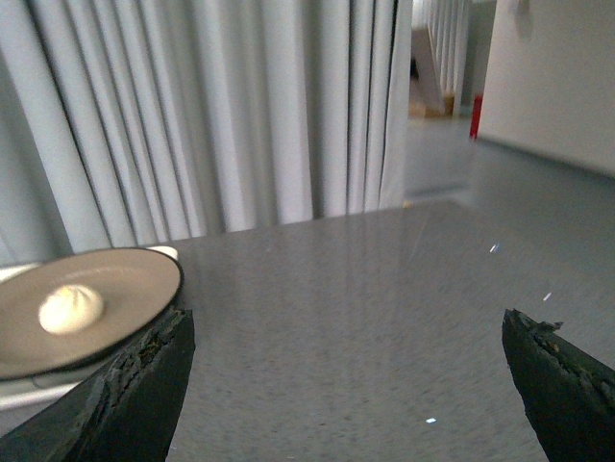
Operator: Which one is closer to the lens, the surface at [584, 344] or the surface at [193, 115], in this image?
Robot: the surface at [584, 344]
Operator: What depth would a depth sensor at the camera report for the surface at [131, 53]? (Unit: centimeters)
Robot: 51.7 centimetres
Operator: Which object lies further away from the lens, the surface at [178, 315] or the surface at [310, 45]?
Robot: the surface at [310, 45]
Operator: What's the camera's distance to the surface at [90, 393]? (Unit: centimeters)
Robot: 6.8 centimetres
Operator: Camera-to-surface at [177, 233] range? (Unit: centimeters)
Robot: 64.3 centimetres
